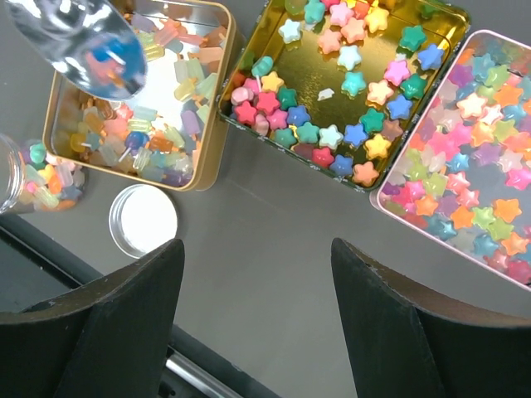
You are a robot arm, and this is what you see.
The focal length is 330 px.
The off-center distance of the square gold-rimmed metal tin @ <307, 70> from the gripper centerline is 48 millimetres right.
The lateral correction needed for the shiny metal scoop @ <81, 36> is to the left.
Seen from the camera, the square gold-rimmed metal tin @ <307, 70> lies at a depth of 335 millimetres.
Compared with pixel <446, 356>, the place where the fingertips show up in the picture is higher.
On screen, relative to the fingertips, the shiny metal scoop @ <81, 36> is higher.
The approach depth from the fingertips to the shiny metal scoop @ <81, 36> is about 140 millimetres.
